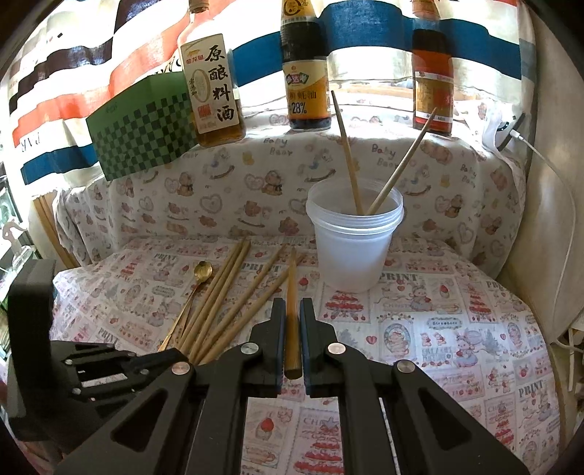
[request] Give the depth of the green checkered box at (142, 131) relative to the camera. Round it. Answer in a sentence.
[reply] From the lens, the green checkered box at (142, 131) is about 23 cm away.
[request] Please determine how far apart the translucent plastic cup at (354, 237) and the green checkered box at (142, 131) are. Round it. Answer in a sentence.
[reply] Measured in 3D, the distance from the translucent plastic cup at (354, 237) to the green checkered box at (142, 131) is 30 cm.
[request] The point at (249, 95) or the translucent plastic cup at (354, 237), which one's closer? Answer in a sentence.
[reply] Of the translucent plastic cup at (354, 237) and the point at (249, 95), the camera is closer to the translucent plastic cup at (354, 237).
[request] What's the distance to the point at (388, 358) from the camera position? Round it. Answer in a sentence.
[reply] Along the camera's viewing axis, the point at (388, 358) is 17 cm out.
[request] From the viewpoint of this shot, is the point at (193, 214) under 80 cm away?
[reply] yes
